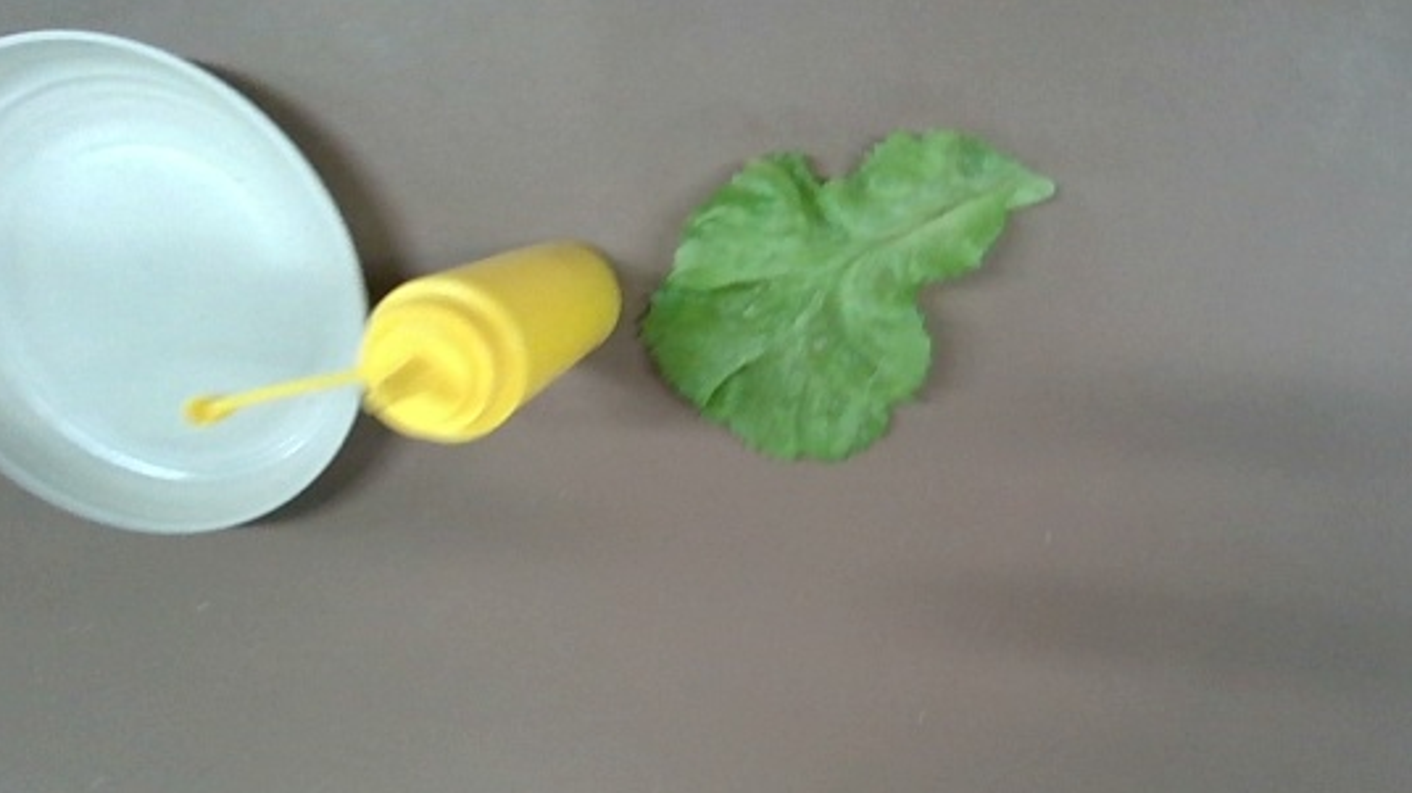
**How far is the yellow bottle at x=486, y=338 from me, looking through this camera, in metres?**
0.288 metres

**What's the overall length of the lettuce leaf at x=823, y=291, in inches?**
5.6 inches

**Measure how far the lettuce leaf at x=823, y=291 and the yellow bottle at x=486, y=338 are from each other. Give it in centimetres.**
15.6 centimetres

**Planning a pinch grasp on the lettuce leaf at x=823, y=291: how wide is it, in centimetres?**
10.0 centimetres

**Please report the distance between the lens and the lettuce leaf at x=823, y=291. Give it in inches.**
16.0 inches

